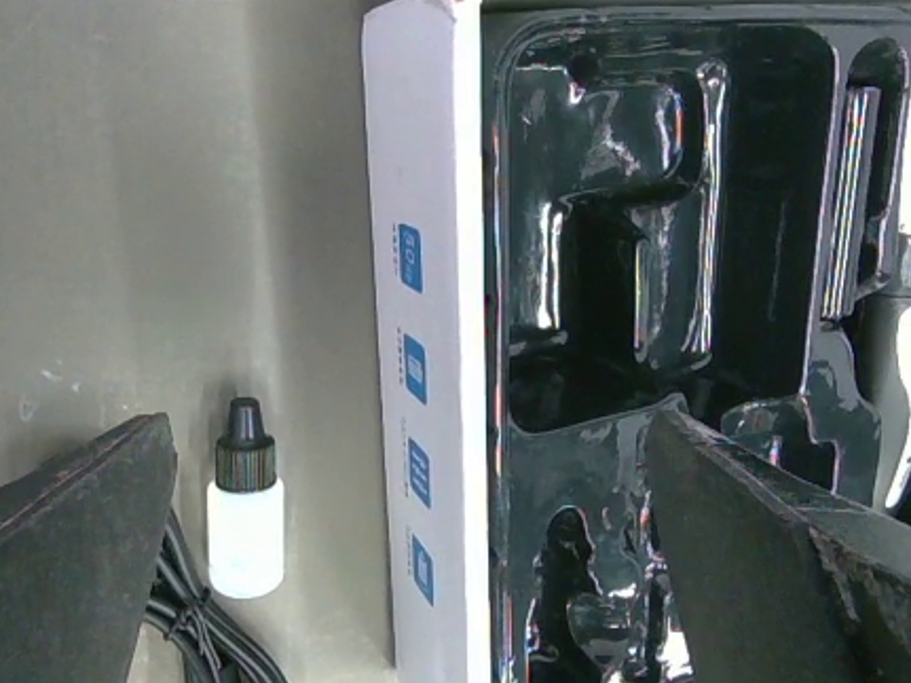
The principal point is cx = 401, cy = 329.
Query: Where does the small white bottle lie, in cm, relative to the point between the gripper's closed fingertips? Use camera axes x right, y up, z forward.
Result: [-4.1, -2.3, 6.8]
